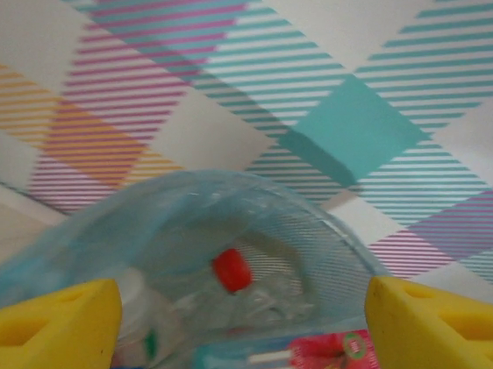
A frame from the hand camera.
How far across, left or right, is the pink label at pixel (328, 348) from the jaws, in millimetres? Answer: Right: 49mm.
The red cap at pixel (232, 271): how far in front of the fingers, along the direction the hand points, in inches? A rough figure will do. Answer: 5in.
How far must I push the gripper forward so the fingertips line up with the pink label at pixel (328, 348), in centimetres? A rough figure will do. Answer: 6cm.
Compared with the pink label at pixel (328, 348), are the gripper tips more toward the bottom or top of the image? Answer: Top.
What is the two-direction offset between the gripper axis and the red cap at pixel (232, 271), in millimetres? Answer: Left: 6mm, down: 109mm.
